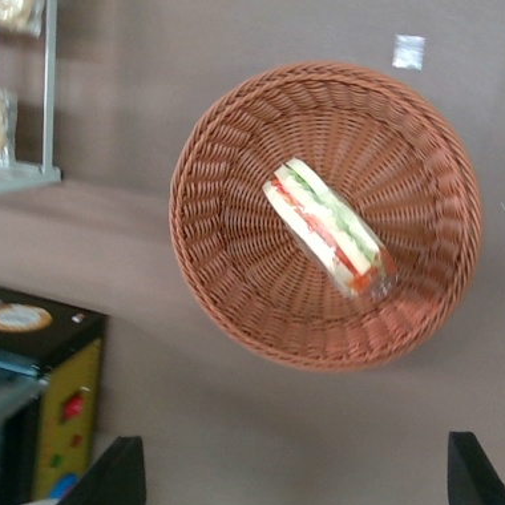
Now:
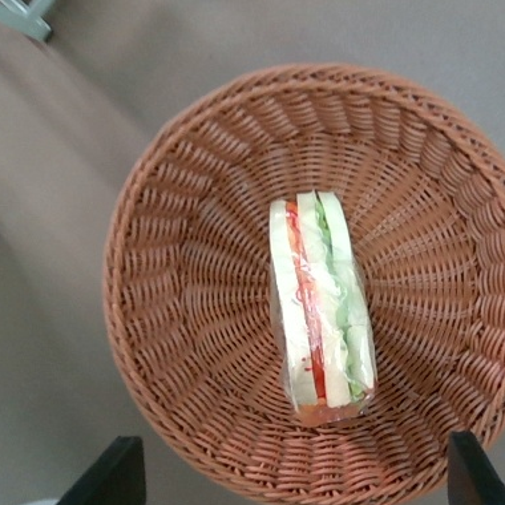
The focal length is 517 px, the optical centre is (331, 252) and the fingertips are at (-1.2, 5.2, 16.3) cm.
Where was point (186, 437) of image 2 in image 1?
[303, 356]
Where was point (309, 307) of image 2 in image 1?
[319, 230]
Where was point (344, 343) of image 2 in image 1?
[350, 236]
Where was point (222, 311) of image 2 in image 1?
[276, 272]
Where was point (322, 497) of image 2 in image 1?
[403, 339]
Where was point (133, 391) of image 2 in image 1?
[254, 349]
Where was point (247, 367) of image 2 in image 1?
[313, 296]
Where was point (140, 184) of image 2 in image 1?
[179, 204]
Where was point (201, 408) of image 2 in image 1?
[301, 337]
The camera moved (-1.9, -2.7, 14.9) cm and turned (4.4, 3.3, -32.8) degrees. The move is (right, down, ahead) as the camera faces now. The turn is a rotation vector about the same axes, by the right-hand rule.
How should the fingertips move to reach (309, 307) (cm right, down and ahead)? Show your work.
Same point in image 1: (319, 230)
Lens distortion: small
Corrected for the turn = (319, 230) rotated by (-4.4, -3.3, 32.8) degrees = (294, 256)
Parallax in y = 256 − 307 = -51 px
Pixels from centre = 256 − 252 = 4 px
Depth = (focal length × move down − pixels from centre × move ahead) ÷ parallax = (517 × (-2.7) − 4 × 14.9) ÷ (-51) = (-1395.9 − 59.6) ÷ (-51) = -1455.5 ÷ (-51) = 28.5 cm
Right of the camera = (x − centre x) × depth ÷ focal length = (309 − 331) × 28.5 ÷ 517 = -1.2 cm
Down from the camera = (y − centre y) × depth ÷ focal length = (307 − 252) × 28.5 ÷ 517 = 3.0 cm
Offset = (right, down, depth) − fingertips = (-1.2, 3.0, 28.5) − (-1.2, 5.2, 16.3) = (0.0, -2.2, 12.2) cm
Is that point where the fingertips would close? no
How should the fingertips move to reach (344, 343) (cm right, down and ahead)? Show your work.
Same point in image 1: (350, 236)
Lens distortion: small
Corrected for the turn = (350, 236) rotated by (-4.4, -3.3, 32.8) degrees = (316, 278)
Parallax in y = 278 − 343 = -65 px
Pixels from centre = 278 − 252 = 26 px
Depth = (focal length × move down − pixels from centre × move ahead) ÷ parallax = (517 × (-2.7) − 26 × 14.9) ÷ (-65) = (-1395.9 − 387.4) ÷ (-65) = -1783.3 ÷ (-65) = 27.4 cm
Right of the camera = (x − centre x) × depth ÷ focal length = (344 − 331) × 27.4 ÷ 517 = 0.7 cm
Down from the camera = (y − centre y) × depth ÷ focal length = (343 − 252) × 27.4 ÷ 517 = 4.8 cm
Offset = (right, down, depth) − fingertips = (0.7, 4.8, 27.4) − (-1.2, 5.2, 16.3) = (1.9, -0.4, 11.1) cm
Is that point where the fingertips would close? no
